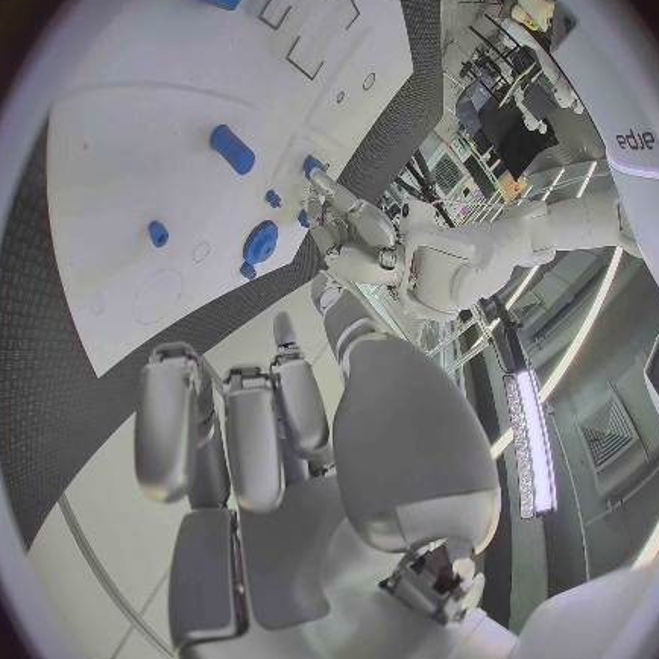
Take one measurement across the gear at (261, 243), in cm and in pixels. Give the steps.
Actual span ≈ 5.8 cm
Edges: (245, 259), (277, 228)
Span in the image = sqrt((277 - 245)^2 + (259 - 228)^2) = 45 px
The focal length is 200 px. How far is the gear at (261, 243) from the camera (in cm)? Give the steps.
Depth = focal length * actual span / span in the image = 200 * 5.8 / 45 = 25.8 cm
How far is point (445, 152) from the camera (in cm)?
190.7
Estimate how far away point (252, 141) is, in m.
0.142
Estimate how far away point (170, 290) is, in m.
0.179
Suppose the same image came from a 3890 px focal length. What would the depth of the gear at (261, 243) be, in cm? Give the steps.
Depth = focal length * actual span / span in the image = 3890 * 5.8 / 45 = 501.4 cm
